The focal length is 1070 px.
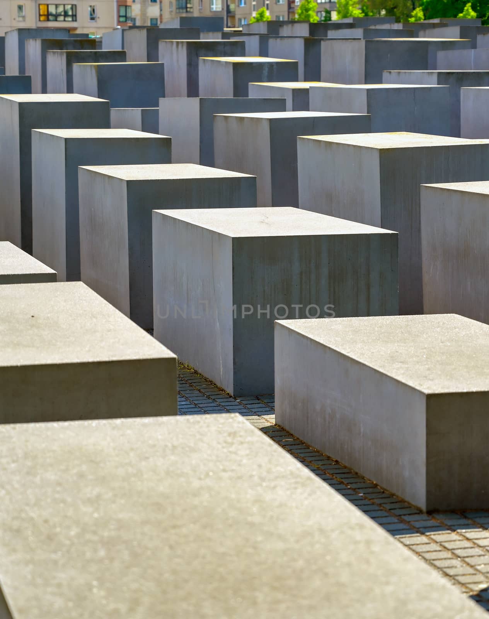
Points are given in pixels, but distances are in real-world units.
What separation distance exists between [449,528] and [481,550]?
41 centimetres

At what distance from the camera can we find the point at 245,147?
16875 mm

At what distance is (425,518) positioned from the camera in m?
6.44

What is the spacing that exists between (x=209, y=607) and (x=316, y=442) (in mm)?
5022

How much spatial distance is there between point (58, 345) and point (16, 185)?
11.9 m

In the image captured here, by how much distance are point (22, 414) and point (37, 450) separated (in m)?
2.25

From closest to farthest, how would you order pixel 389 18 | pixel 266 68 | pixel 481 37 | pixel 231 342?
pixel 231 342 → pixel 266 68 → pixel 481 37 → pixel 389 18

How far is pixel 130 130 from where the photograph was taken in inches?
685

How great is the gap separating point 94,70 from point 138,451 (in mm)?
22072

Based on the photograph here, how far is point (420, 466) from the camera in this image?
651 cm

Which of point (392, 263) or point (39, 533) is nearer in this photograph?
point (39, 533)

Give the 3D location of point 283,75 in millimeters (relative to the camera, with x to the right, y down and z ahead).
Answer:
(982, -5935, 27062)

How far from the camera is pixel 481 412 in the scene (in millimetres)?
6469

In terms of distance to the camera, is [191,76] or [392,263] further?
[191,76]

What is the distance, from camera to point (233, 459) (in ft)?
14.0

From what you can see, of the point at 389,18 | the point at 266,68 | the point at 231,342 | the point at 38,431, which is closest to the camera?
the point at 38,431

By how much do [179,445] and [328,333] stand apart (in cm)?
366

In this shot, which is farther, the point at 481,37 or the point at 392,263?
the point at 481,37

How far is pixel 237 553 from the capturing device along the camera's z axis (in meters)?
3.35

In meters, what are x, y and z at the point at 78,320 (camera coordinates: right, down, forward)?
(-1.18, 0.08, 7.56)

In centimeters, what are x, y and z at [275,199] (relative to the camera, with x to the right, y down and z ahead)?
(47, -167, 1616)

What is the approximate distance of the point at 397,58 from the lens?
29375mm

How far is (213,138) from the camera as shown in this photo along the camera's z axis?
18.6 meters
